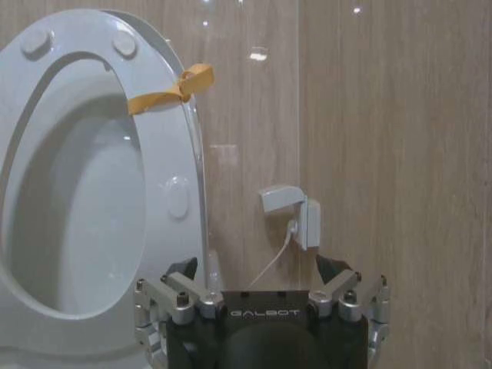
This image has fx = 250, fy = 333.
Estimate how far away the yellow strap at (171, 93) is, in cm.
36.1
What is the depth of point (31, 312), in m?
0.332
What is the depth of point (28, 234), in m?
0.400
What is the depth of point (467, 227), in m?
0.309
